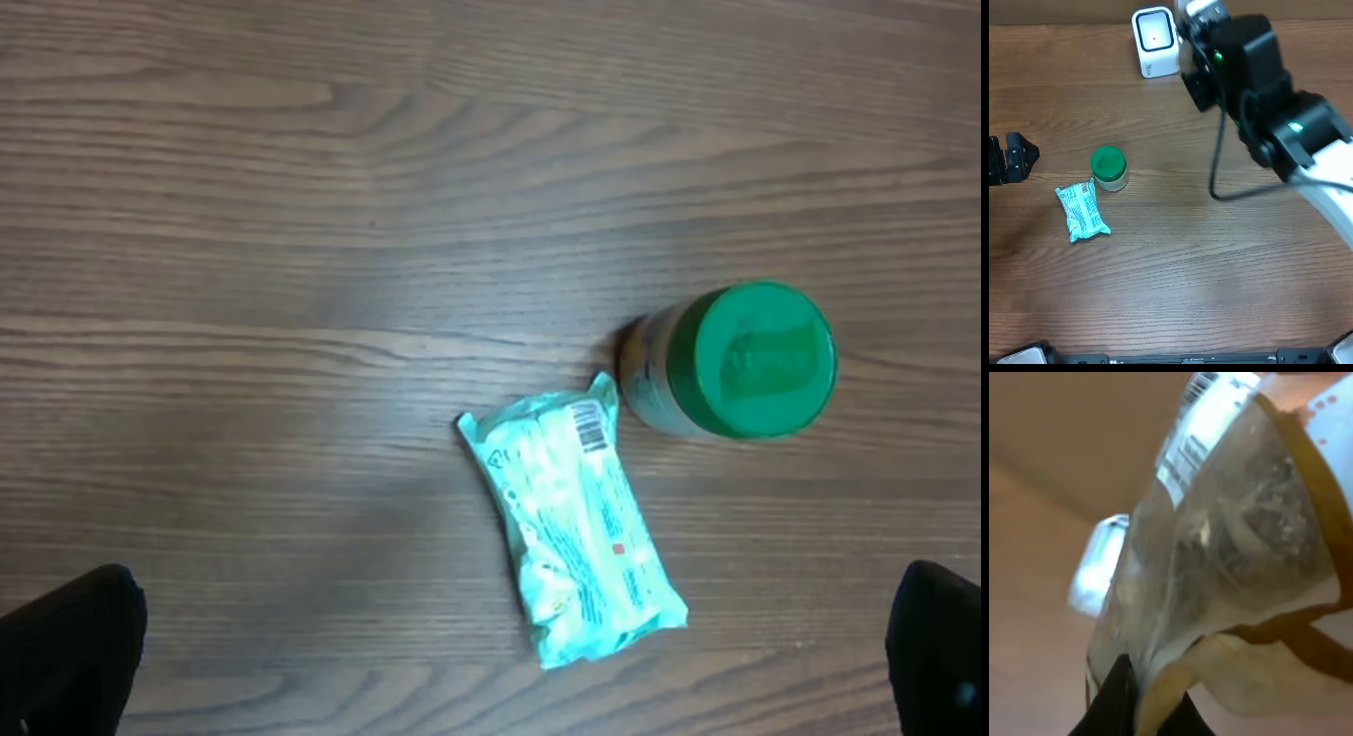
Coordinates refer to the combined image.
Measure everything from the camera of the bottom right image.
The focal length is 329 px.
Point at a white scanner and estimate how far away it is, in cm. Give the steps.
Location: (1095, 566)
Opposite edges: (1081, 613), (1113, 516)
Size in the image = sqrt((1113 - 1081)^2 + (613 - 516)^2) = 102 px
Actual size ≈ 14.3 cm
Distance = focal length * actual size / size in the image = 329 * 14.3 / 102 = 46.1 cm
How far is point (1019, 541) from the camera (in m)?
0.507
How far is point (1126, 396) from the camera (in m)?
0.393
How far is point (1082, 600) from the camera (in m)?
0.445
